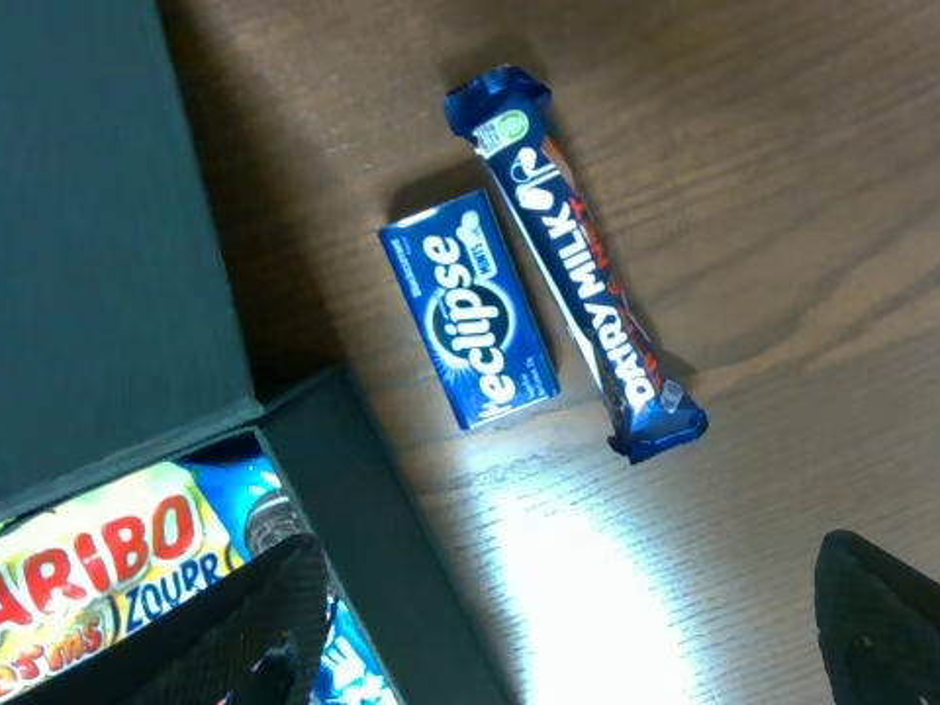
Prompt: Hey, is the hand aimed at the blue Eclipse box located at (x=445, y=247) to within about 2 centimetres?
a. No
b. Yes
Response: a

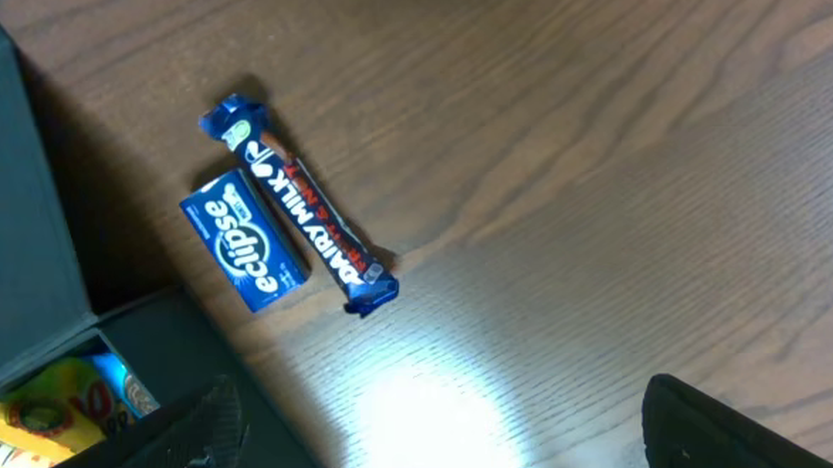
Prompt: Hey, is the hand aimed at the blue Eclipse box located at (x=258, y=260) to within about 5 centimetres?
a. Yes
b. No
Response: b

